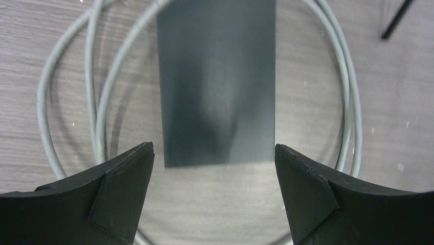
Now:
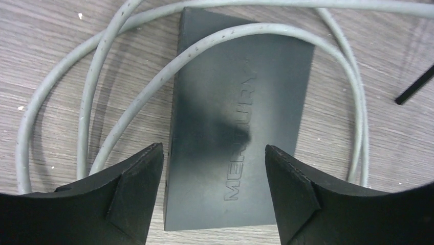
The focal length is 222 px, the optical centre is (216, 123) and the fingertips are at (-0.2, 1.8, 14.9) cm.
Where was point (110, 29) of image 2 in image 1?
[96, 7]
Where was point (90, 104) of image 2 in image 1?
[91, 70]
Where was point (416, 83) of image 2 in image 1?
[397, 17]
